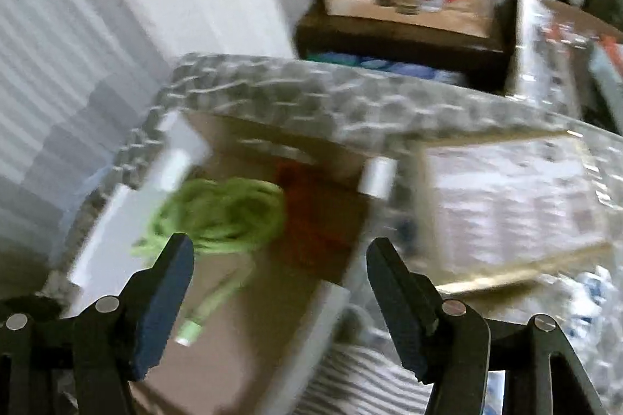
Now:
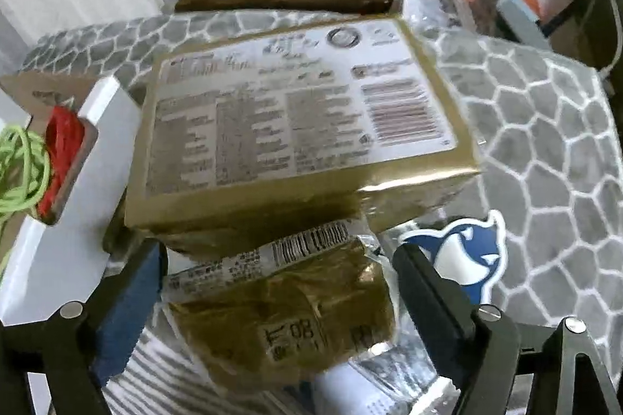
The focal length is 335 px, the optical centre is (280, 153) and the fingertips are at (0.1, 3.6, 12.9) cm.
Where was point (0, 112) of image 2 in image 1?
[183, 146]
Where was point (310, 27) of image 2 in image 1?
[529, 139]
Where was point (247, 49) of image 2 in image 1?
[493, 153]
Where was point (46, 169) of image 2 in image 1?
[272, 218]
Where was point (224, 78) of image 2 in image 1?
[484, 178]
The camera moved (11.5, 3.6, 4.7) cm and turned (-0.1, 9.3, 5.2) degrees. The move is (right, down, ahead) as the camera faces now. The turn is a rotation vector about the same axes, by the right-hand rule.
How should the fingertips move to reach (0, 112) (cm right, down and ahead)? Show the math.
Match in image 1: (183, 146)
Lens distortion: too large to triangulate
Estimated depth ~ 21.1 cm
Right of the camera ~ -24.2 cm
Down from the camera ~ -3.5 cm
Offset = (right, down, depth) - fingertips = (-24.2, -3.5, 21.1) - (0.1, 3.6, 12.9) = (-24.3, -7.1, 8.2) cm
Between the fingers? no
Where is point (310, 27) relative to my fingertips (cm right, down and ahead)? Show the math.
Match in image 1: (529, 139)
Lens distortion: too large to triangulate
Estimated depth ~ 15.0 cm
Right of the camera ~ 1.4 cm
Down from the camera ~ -6.0 cm
Offset = (right, down, depth) - fingertips = (1.4, -6.0, 15.0) - (0.1, 3.6, 12.9) = (1.3, -9.6, 2.1) cm
Between the fingers? no
